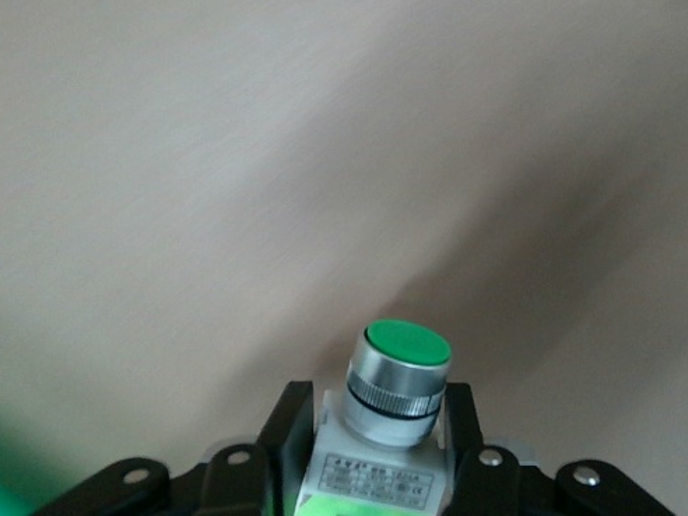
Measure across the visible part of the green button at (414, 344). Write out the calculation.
Real span ≈ 2.3 cm
Edge pixels: (367, 328), (449, 356)
Span in the image = sqrt((449 - 367)^2 + (356 - 328)^2) = 87 px
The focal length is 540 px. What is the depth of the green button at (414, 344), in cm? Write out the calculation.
Distance from the camera = focal length * real span / span in the image = 540 * 2.3 / 87 = 14.3 cm
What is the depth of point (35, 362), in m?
0.191
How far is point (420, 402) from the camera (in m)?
0.137
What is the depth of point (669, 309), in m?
0.201
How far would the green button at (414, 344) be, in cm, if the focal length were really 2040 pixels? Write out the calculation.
Distance from the camera = focal length * real span / span in the image = 2040 * 2.3 / 87 = 53.9 cm
